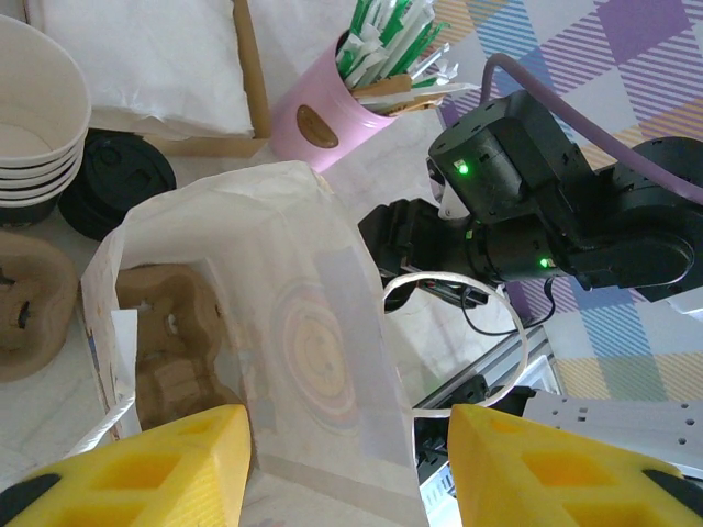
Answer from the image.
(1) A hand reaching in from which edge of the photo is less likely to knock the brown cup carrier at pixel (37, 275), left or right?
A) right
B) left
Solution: A
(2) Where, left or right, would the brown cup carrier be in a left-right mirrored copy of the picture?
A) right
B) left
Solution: A
